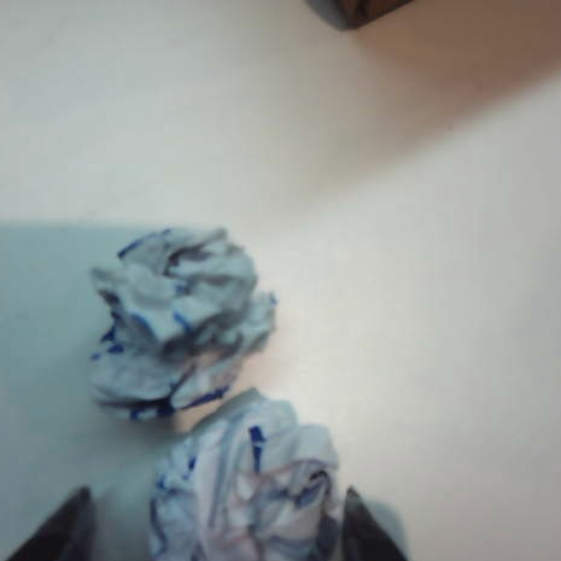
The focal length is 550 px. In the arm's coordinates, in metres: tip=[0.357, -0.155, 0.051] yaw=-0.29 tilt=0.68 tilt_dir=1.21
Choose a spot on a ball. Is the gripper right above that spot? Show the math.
Ball: at (247, 502)
Spot straight below the gripper: (217, 510)
Gap right in the picture ≈ 0.005 m
Gap up in the picture ≈ 0.002 m
Picture right, in the arm's axes = (cos(yaw), sin(yaw)) = (cos(-0.29), sin(-0.29)) = (0.958, -0.286)
Picture up, in the arm's axes = (-sin(yaw), cos(yaw)) = (0.286, 0.958)
Move = gap right · picture right + gap up · picture up = 0.005 · (0.958, -0.286) + 0.002 · (0.286, 0.958) = (0.005, 0.000) m
Goal = tip + move = (0.357, -0.155) + (0.005, 0.000) = (0.362, -0.155) m
Length of the move = √(0.005² + 0.000²) = 0.005 m
Lined up (within 0.02 m)? 0.005 < 0.02, so yes
